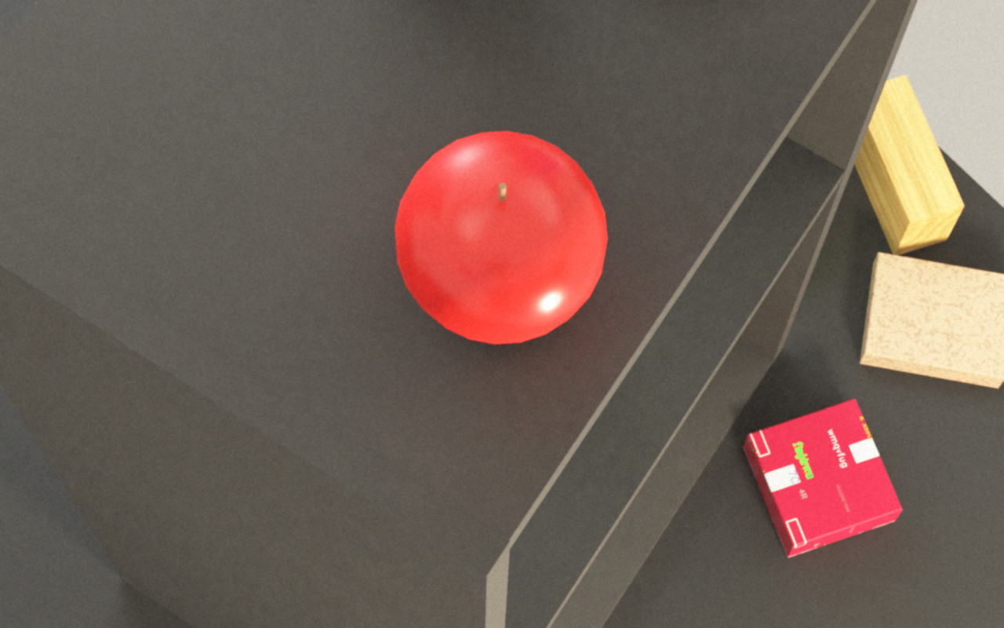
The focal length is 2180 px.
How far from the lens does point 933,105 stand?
7.907ft

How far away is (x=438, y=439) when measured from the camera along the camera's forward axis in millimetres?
802

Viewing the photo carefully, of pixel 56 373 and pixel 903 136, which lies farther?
pixel 903 136

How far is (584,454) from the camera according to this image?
43.87 inches

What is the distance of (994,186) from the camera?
237.6 cm

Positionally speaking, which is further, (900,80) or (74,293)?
(900,80)

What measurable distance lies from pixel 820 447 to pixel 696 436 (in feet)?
0.27

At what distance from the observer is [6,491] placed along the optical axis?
4.691ft

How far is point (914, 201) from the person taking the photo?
4.749ft

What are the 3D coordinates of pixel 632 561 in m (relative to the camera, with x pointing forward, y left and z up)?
(1.402, -0.084, -0.159)

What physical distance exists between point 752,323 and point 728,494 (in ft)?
0.37

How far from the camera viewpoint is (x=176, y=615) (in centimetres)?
140.0

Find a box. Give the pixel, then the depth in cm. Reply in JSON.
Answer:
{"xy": [821, 477], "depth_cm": 141.0}

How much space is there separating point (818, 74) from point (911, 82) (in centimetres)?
160.5

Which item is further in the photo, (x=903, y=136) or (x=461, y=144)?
(x=903, y=136)

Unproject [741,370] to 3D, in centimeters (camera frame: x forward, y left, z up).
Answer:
(145.0, -15.9, -3.7)

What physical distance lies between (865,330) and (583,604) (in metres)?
0.27

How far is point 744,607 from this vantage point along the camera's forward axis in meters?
1.41
